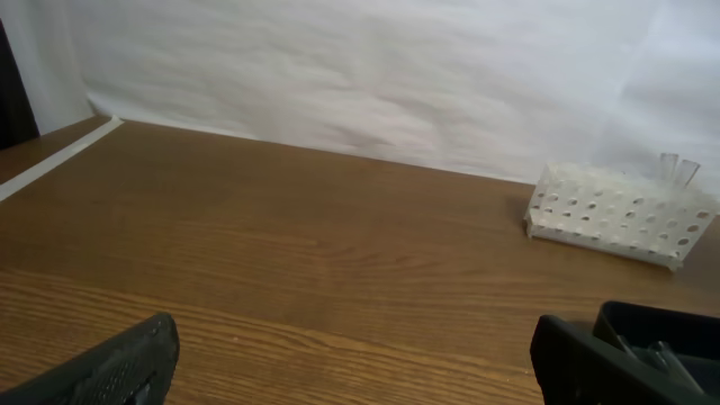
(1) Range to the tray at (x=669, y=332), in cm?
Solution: Roughly 31.8cm
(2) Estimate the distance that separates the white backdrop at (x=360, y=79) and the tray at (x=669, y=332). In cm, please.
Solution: Roughly 48.4cm
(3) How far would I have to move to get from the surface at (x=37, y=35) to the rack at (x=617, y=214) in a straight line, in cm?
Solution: Roughly 92.5cm
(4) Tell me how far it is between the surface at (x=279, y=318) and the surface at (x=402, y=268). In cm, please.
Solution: Roughly 14.1cm
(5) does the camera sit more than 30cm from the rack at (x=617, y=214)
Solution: Yes
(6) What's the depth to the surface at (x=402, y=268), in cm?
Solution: Roughly 38.9cm
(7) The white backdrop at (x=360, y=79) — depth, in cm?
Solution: Roughly 57.6cm
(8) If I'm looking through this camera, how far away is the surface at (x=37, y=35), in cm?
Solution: Roughly 61.9cm
